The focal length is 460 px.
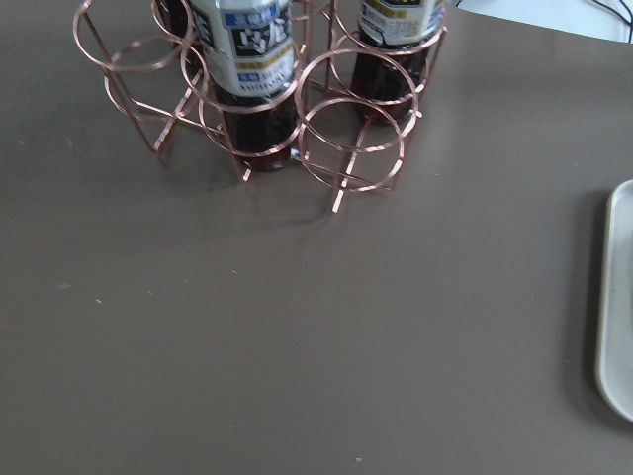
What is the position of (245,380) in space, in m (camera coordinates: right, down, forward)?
(-0.057, 0.112, 0.369)

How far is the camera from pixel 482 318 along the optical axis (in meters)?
0.391

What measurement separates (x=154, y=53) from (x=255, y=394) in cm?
35.4

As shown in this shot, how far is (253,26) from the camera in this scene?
0.902ft

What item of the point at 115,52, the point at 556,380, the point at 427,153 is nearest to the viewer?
the point at 556,380

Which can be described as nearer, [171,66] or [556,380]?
[556,380]

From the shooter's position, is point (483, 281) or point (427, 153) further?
point (427, 153)

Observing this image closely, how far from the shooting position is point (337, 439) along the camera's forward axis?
1.168ft

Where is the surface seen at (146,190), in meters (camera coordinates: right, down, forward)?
(-0.156, -0.046, 0.423)

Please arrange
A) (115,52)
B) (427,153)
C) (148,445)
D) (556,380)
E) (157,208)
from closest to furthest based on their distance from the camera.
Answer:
(148,445) < (556,380) < (157,208) < (427,153) < (115,52)

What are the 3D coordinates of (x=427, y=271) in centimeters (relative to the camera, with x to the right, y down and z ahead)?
(9.7, 2.8, 40.4)

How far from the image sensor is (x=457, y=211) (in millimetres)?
424

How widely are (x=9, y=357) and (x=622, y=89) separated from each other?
0.629 meters

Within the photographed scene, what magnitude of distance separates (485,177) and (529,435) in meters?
0.227

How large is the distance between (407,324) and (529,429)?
0.123 m

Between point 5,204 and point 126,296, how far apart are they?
14.6cm

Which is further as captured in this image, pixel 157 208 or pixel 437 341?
pixel 157 208

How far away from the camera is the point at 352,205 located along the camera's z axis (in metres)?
0.423

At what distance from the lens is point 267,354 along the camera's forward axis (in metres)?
0.376

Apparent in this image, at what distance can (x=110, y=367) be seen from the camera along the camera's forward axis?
0.369m

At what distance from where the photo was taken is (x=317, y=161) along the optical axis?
17.20 inches

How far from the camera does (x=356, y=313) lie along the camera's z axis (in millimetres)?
389

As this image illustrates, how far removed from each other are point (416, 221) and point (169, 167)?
0.770ft
